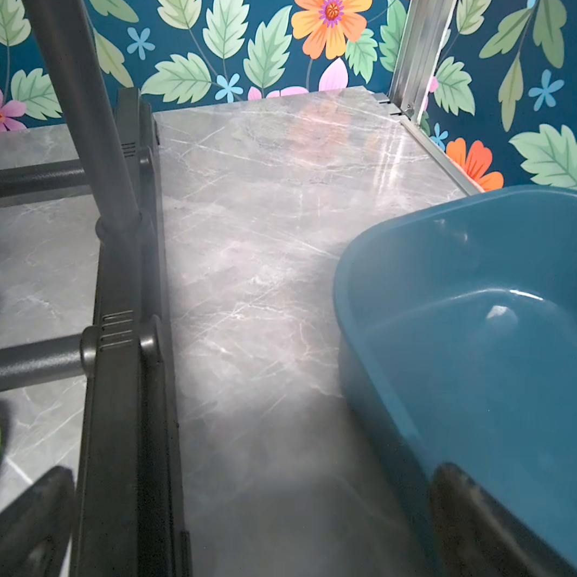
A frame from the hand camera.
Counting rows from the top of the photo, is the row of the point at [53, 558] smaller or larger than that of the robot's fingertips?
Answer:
The row number is larger for the point at [53, 558].
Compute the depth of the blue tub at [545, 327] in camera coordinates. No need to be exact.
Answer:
I'd say 20 cm.
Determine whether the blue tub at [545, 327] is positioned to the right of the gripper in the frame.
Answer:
Yes
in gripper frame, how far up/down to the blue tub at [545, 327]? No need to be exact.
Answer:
Go 3 cm down.
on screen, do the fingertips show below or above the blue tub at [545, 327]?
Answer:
The fingertips appear below the blue tub at [545, 327] in the photo.
